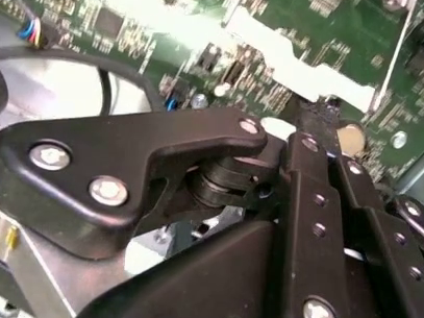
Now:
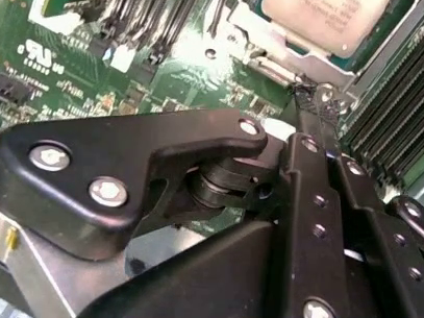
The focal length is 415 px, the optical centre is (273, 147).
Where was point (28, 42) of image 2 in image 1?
out of view
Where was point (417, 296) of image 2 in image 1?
on the gripper
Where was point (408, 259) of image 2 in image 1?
on the gripper
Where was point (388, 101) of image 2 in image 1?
out of view
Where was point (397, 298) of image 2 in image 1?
on the gripper
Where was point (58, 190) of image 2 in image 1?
on the gripper
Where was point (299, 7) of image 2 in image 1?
out of view
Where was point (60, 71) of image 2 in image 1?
out of view
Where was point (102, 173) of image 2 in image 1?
on the gripper
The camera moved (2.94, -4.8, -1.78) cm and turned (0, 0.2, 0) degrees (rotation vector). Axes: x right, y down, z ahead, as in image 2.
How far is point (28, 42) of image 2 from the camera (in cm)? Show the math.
In image 1: out of view, so can't triangulate
Depth ~ 17.7 cm
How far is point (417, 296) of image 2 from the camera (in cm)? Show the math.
In image 1: it moves with the camera, so can't triangulate
Depth ~ 7.7 cm
